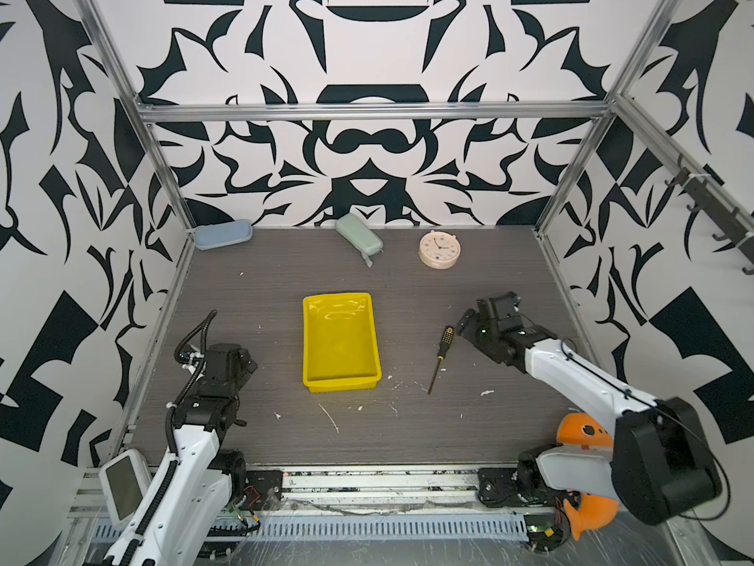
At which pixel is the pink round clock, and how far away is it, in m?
(438, 250), 1.143 m
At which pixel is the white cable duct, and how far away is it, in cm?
(226, 527), 74.1 cm
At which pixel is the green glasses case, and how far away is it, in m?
(368, 245), 1.154 m
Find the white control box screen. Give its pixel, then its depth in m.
(115, 475), 0.736 m
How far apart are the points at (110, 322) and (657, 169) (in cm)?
129.5
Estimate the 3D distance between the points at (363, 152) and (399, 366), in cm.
60.7
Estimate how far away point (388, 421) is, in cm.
85.2
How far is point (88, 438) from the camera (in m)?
0.793
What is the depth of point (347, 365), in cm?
91.3
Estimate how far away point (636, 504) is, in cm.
43.8
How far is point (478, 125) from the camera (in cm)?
100.4
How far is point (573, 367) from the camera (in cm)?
54.2
